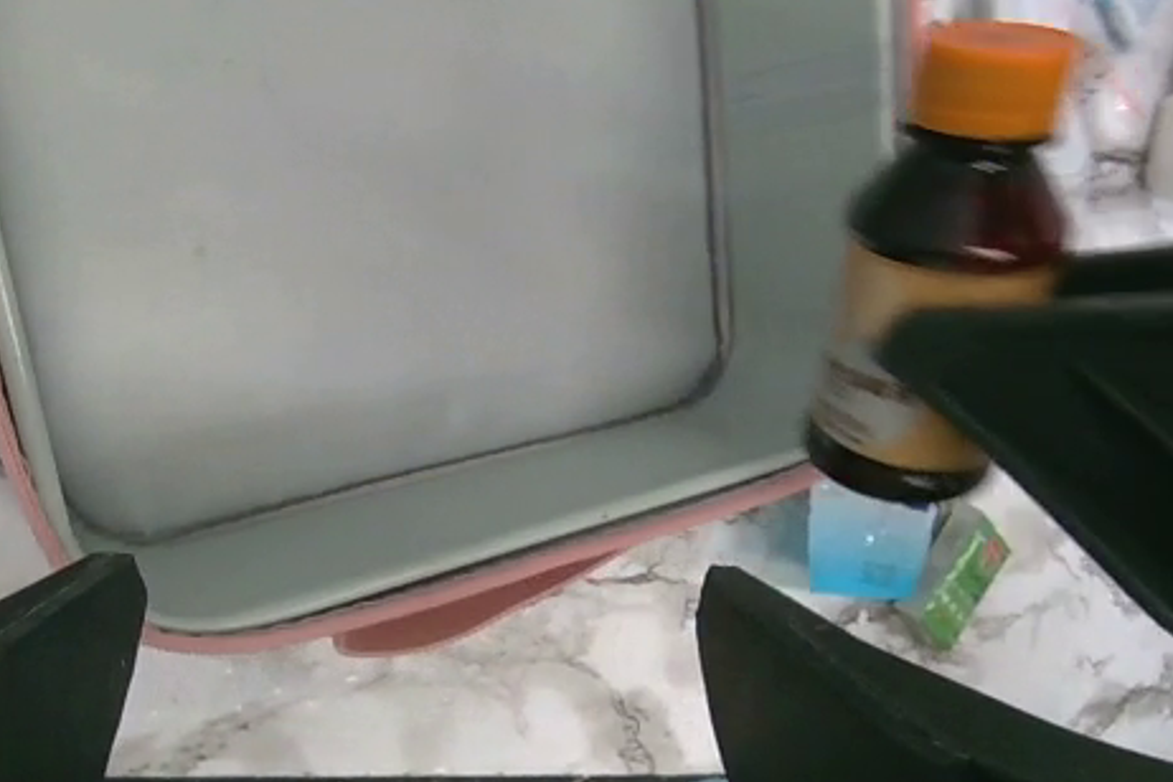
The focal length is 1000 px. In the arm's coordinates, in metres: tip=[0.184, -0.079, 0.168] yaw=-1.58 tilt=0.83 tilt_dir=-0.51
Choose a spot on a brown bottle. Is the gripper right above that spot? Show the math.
Brown bottle: pixel (960, 224)
Going straight down, the gripper lands at: (176, 453)
Gap right in the picture: about 0.120 m
Gap up in the picture: about 0.057 m
Picture right, in the arm's axes = (cos(yaw), sin(yaw)) = (cos(-1.58), sin(-1.58)) = (-0.009, -1.000)
Picture up, in the arm's axes = (-sin(yaw), cos(yaw)) = (1.000, -0.009)
Move = gap right * picture right + gap up * picture up = 0.120 * (-0.009, -1.000) + 0.057 * (1.000, -0.009) = (0.056, -0.121) m
New position = tip + move = (0.184, -0.079) + (0.056, -0.121) = (0.240, -0.200) m
Distance to move = sqrt(0.056^2 + (-0.121)^2) = 0.133 m
Lined up (within 0.02 m)? 0.133 >= 0.02, so no
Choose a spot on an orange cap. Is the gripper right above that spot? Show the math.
Orange cap: pixel (994, 74)
Going straight down, the gripper lands at: (176, 453)
Gap right in the picture: about 0.117 m
Gap up in the picture: about 0.084 m
Picture right, in the arm's axes = (cos(yaw), sin(yaw)) = (cos(-1.58), sin(-1.58)) = (-0.009, -1.000)
Picture up, in the arm's axes = (-sin(yaw), cos(yaw)) = (1.000, -0.009)
Move = gap right * picture right + gap up * picture up = 0.117 * (-0.009, -1.000) + 0.084 * (1.000, -0.009) = (0.083, -0.118) m
New position = tip + move = (0.184, -0.079) + (0.083, -0.118) = (0.267, -0.197) m
Distance to move = sqrt(0.083^2 + (-0.118)^2) = 0.144 m
Lined up (within 0.02 m)? 0.144 >= 0.02, so no
